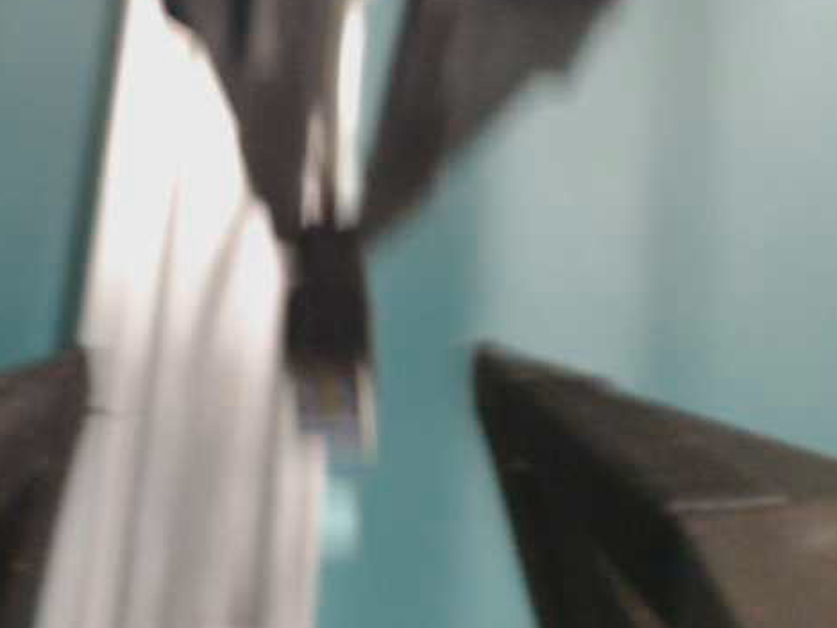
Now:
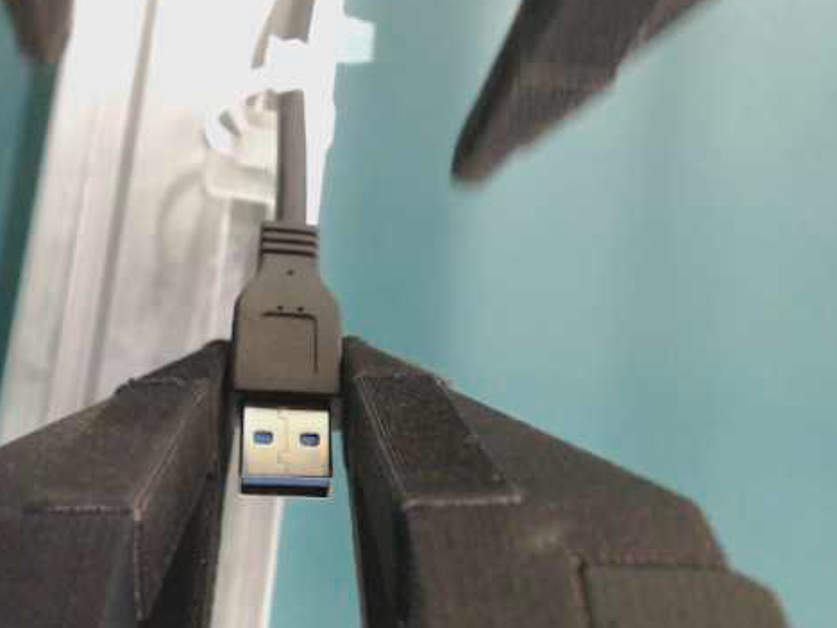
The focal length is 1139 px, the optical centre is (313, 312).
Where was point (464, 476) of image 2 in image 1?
on the gripper
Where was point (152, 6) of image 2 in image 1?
[138, 492]
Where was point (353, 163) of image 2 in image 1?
[344, 614]
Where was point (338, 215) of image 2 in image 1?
out of view
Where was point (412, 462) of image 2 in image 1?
on the gripper
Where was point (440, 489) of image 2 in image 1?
on the gripper
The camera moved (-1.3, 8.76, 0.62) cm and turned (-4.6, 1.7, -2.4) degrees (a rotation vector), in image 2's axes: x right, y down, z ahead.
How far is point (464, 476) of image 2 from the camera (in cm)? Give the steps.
Match in image 1: it moves with the camera, so can't triangulate
Estimated depth: about 9.4 cm
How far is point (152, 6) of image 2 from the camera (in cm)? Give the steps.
Match in image 1: (138, 492)
Lens distortion: small
Corrected for the turn = (138, 492) rotated by (4.6, -1.7, 2.4) degrees = (100, 392)
Shift in y = 392 - 6 = 386 px
Pixels from centre = 392 - 312 = 80 px
Depth = (focal length * move down - pixels from centre * move ahead) / shift = (1139 * 8.76 - 80 * 0.62) / 386 = (9977.64 - 49.6) / 386 = 9928.04 / 386 = 25.7 cm
